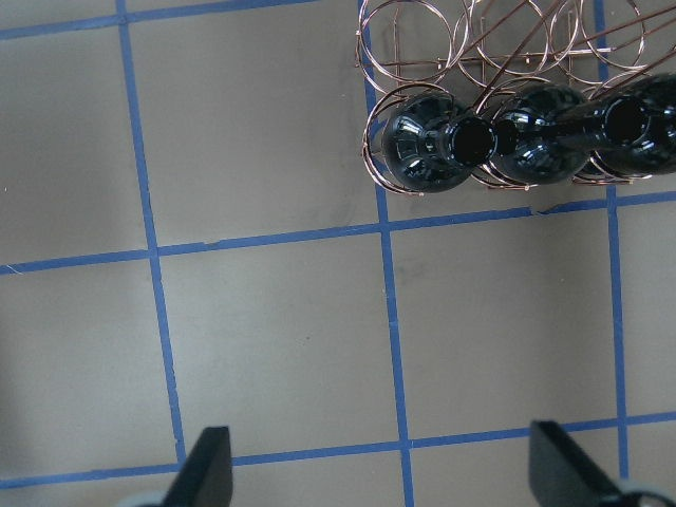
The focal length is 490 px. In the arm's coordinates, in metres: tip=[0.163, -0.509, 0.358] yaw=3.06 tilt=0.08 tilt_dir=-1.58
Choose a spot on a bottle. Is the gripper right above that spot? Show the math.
Bottle: at (547, 127)
Going straight down, the gripper lands at: (354, 296)
Gap right in the picture ≈ 0.125 m
Gap up in the picture ≈ 0.132 m
Picture right, in the arm's axes = (cos(yaw), sin(yaw)) = (cos(3.06), sin(3.06)) = (-0.997, 0.082)
Picture up, in the arm's axes = (-sin(yaw), cos(yaw)) = (-0.082, -0.997)
Move = gap right × picture right + gap up × picture up = 0.125 × (-0.997, 0.082) + 0.132 × (-0.082, -0.997) = (-0.135, -0.121) m
New position = tip + move = (0.163, -0.509) + (-0.135, -0.121) = (0.028, -0.630) m
Length of the move = √((-0.135)² + (-0.121)²) = 0.181 m
Lined up (within 0.02 m)? 0.181 ≥ 0.02, so no
